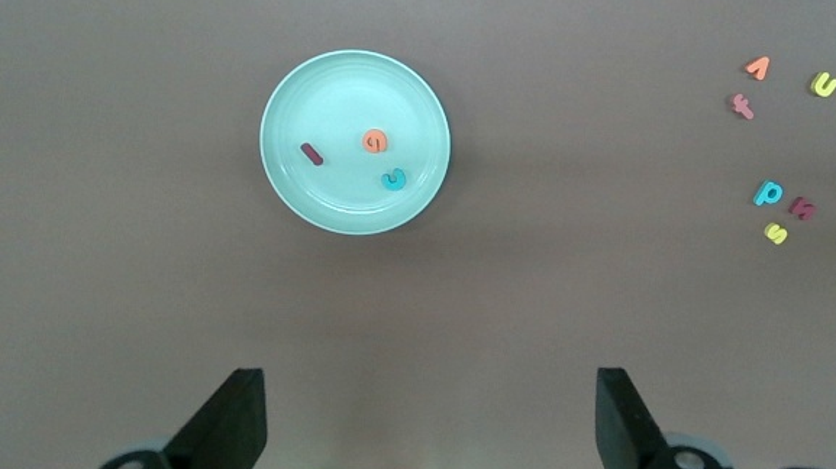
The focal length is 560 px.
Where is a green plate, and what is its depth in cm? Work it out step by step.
Pixel: (342, 187)
Edge pixels: (260, 142), (449, 142)
Apparent span = 449 - 260 = 189 px
Physical span ≈ 19.8 cm
Depth = focal length * physical span / apparent span = 560 * 19.8 / 189 = 58.7 cm
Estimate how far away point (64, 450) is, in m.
0.678
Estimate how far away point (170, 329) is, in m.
0.650
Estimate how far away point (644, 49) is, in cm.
61.4
